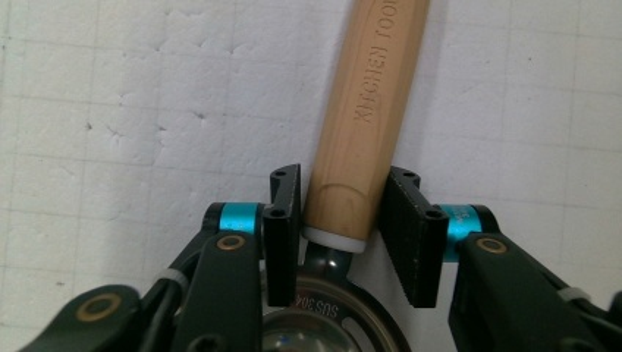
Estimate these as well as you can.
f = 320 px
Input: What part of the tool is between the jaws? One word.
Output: Handle
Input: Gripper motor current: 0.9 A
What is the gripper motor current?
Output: 0.9 A
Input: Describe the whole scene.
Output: A black gripper with blue accents has its two jaws on either side of a wooden handle with engraved lettering. The handle joins a round, shiny metal part at the bottom of the view. Everything is over a white surface marked with a faint grid.
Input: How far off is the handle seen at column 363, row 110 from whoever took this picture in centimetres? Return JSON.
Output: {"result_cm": 9.2}
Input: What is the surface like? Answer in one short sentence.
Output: It is a white surface with faint grid lines and small marks.
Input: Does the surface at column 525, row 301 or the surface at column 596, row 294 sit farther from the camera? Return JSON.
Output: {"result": "surface at column 596, row 294"}
